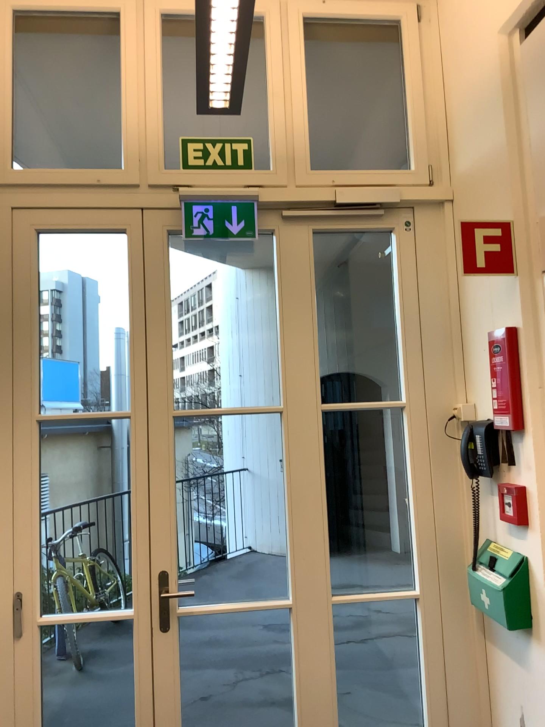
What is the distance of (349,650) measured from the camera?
4.22 meters

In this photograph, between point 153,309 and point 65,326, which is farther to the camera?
point 65,326

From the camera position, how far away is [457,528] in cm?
252

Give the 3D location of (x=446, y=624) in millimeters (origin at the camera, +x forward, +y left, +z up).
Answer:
(2482, -715, -1103)

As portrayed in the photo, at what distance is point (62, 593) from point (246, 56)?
124 inches

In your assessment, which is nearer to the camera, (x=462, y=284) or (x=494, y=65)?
(x=494, y=65)

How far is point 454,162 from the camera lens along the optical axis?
2557 millimetres

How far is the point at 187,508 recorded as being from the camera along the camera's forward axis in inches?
190

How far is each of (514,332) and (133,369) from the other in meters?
1.46

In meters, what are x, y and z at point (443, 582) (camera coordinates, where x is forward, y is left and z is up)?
(2.51, -0.71, -0.94)

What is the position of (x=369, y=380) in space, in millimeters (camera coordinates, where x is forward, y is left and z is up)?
(4340, -700, -179)

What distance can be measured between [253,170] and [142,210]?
0.50 metres

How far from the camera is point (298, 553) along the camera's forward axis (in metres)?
2.47

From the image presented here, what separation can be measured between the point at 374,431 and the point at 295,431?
1927 millimetres

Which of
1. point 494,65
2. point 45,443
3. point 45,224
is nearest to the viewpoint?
point 494,65

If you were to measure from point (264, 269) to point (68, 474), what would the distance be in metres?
2.24

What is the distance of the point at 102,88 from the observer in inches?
132

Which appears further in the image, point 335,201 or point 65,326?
point 65,326

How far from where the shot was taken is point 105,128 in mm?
3785

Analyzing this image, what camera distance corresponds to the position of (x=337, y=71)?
332 centimetres

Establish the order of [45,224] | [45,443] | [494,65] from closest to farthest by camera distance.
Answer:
1. [494,65]
2. [45,224]
3. [45,443]

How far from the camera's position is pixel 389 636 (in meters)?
4.38

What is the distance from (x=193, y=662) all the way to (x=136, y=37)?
150 inches
